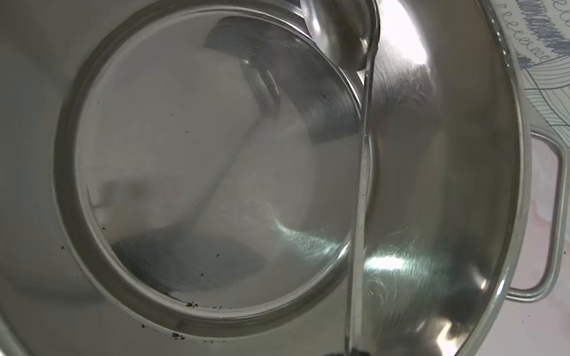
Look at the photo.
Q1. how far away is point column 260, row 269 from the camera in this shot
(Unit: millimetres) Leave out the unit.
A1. 330

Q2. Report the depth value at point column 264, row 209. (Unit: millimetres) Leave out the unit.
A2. 333

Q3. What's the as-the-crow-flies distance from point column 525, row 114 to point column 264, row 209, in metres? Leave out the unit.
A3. 0.210

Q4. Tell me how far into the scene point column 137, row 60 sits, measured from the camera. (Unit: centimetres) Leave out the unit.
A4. 30.2

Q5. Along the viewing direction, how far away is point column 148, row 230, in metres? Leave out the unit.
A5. 0.305

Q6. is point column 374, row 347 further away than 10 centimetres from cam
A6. yes

